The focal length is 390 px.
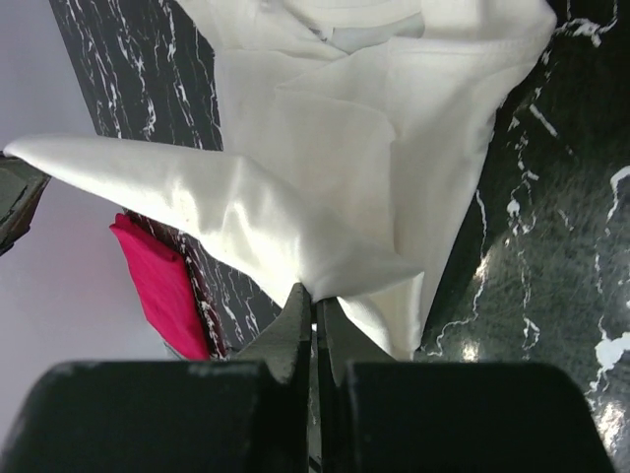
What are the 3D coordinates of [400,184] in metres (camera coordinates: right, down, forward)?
(0.049, -0.034, 0.234)

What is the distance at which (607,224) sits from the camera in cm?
16.9

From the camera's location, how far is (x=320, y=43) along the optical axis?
9.16 inches

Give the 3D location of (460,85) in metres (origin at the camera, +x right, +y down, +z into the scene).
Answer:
(0.069, -0.075, 0.186)

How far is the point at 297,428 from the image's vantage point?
0.181ft

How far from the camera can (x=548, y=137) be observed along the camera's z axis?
17.2 centimetres

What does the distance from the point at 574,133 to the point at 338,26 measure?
0.455ft

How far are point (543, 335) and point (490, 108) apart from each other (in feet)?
0.416

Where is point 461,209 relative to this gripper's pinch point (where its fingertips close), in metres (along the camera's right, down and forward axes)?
(0.081, -0.037, 0.065)

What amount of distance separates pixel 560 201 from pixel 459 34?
90 millimetres

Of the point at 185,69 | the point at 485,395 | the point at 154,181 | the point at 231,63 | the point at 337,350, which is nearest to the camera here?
the point at 485,395

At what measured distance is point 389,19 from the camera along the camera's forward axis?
0.199 meters

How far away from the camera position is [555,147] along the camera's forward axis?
17.1cm

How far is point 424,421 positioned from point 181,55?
0.401m

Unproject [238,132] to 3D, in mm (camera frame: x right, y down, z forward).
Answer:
(-66, -88, 315)

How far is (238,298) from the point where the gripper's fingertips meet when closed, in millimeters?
358

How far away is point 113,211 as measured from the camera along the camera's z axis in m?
0.720

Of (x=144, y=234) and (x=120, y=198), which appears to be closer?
(x=120, y=198)

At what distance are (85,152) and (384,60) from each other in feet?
0.567

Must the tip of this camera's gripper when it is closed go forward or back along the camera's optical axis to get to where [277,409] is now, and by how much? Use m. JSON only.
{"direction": "back", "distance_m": 0.101}

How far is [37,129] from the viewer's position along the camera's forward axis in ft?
1.979

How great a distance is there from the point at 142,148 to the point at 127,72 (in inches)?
12.68

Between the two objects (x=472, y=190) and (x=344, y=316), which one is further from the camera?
(x=472, y=190)

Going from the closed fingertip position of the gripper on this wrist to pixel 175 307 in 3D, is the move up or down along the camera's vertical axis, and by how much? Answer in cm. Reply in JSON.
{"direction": "down", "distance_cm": 9.1}

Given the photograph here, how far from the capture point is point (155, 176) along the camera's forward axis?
0.201 m

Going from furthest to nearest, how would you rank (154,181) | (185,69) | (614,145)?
(185,69)
(154,181)
(614,145)

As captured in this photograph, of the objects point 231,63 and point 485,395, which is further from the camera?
point 231,63
